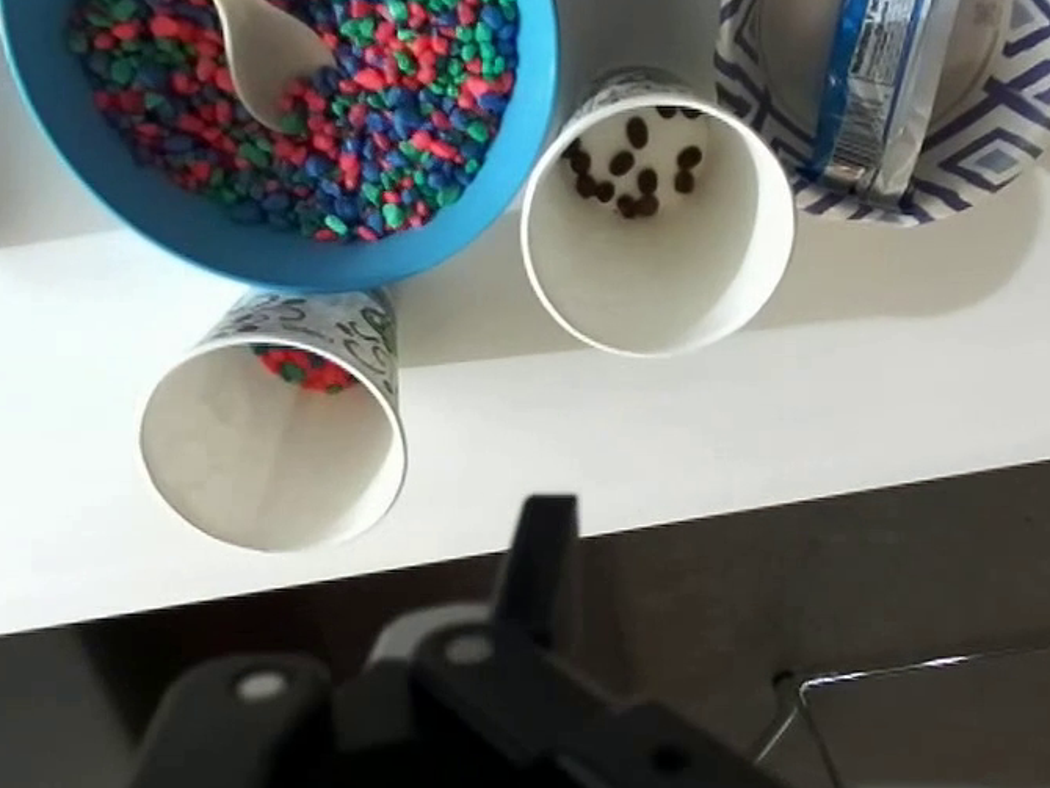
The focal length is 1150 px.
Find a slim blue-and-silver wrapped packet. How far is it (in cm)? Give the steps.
Pixel: (892, 36)
Opposite edges: (834, 38), (943, 61)
Apparent size = sqrt((943 - 834)**2 + (61 - 38)**2) = 111 px
Real size ~ 4.2 cm
Distance from the camera = focal length * real size / apparent size = 1150 * 4.2 / 111 = 43.5 cm
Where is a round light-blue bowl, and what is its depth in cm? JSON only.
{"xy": [267, 257], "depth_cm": 41.8}
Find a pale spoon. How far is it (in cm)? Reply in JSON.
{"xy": [264, 50], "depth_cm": 40.4}
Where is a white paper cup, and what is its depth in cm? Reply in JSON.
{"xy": [249, 459], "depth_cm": 44.3}
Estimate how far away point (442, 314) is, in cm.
49.6
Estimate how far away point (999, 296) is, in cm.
52.0
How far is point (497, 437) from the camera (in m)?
0.53
